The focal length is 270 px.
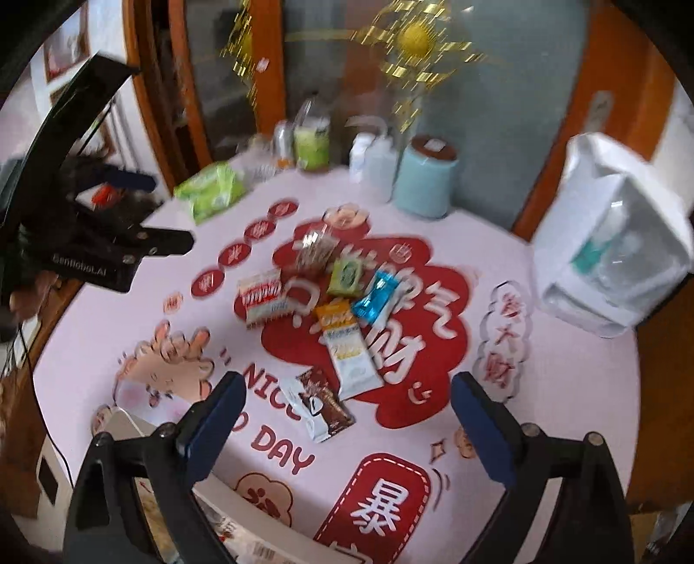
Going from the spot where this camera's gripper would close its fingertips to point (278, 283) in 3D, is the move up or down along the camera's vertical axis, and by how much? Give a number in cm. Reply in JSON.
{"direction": "up", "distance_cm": 5.6}

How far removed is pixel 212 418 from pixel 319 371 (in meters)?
0.230

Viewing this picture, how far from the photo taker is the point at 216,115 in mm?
661

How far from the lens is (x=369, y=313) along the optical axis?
0.337 m

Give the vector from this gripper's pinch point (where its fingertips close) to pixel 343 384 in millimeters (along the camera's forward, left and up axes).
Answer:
(154, 6, -58)

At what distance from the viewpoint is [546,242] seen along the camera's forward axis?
13.54 inches

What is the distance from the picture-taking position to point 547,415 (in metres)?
0.269

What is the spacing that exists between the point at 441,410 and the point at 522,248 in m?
0.372

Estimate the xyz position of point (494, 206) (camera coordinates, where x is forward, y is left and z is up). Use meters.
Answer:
(0.489, -0.319, 0.201)

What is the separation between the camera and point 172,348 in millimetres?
310

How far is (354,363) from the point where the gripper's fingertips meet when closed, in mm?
171

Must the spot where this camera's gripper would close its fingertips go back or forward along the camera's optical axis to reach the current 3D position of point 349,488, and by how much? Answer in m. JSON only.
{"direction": "forward", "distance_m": 0.103}

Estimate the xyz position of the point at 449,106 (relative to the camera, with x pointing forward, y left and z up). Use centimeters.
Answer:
(37.6, -19.0, 36.2)

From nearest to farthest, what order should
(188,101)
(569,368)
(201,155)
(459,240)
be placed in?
1. (569,368)
2. (459,240)
3. (188,101)
4. (201,155)

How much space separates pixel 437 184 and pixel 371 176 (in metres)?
0.122

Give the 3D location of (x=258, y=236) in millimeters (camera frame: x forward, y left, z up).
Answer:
(430, 154, 106)

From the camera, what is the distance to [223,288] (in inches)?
14.49

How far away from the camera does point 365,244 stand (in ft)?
1.395

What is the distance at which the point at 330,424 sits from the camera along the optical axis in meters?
0.265

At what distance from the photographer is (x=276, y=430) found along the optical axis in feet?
0.872

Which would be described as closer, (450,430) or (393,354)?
(450,430)

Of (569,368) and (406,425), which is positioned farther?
(569,368)

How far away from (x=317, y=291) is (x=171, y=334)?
228 millimetres

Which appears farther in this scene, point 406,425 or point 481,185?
point 481,185

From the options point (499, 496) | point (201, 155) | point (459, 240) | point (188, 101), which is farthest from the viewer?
point (201, 155)

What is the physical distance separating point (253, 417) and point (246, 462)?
5.6cm

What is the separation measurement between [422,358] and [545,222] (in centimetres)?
32.9
